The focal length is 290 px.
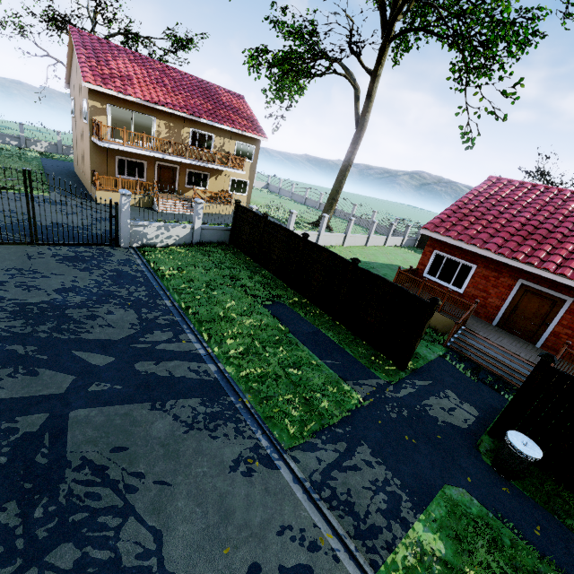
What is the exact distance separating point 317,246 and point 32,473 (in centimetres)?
990

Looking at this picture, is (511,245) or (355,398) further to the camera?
(511,245)

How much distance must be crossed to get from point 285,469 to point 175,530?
2077mm

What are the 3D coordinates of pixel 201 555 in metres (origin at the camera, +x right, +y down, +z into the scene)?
(-1.22, 3.83, 4.09)

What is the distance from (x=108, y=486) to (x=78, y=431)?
128 cm

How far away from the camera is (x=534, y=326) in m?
11.6

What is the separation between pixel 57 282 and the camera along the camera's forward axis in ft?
30.9

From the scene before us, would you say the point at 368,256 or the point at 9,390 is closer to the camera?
the point at 9,390

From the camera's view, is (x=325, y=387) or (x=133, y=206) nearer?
(x=325, y=387)

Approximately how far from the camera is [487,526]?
534 centimetres

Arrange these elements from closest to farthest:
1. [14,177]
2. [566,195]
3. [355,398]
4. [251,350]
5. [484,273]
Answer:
[355,398]
[251,350]
[484,273]
[566,195]
[14,177]

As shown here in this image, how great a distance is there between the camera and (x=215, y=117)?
22.6 metres

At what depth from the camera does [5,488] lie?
13.9 ft

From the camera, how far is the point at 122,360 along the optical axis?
7047mm

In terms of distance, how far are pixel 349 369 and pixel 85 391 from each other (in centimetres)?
666

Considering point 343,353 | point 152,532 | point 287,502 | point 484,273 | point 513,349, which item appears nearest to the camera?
point 152,532

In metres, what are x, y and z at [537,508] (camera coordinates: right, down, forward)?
(5.16, 4.57, 5.90)

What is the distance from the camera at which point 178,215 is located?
20734mm

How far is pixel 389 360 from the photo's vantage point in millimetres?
9516

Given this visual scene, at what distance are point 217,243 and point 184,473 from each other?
12.9 metres

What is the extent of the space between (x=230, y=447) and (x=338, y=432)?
245 centimetres

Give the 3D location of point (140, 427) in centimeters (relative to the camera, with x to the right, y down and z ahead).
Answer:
(-286, 274, 560)

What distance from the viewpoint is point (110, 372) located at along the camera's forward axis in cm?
662
